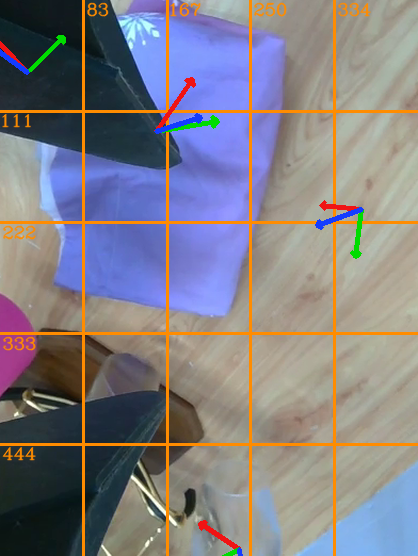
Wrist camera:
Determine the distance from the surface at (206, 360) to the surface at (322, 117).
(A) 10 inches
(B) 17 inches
A
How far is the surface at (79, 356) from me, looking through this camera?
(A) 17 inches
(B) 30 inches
A
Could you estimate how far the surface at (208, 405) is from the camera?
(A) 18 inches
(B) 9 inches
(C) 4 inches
A
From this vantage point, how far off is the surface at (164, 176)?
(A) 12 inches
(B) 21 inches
A
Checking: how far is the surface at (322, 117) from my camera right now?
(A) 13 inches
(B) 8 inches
A
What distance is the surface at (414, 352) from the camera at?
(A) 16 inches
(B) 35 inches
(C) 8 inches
A
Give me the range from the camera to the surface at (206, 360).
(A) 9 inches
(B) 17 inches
B
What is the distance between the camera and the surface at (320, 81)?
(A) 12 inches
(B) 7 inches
A
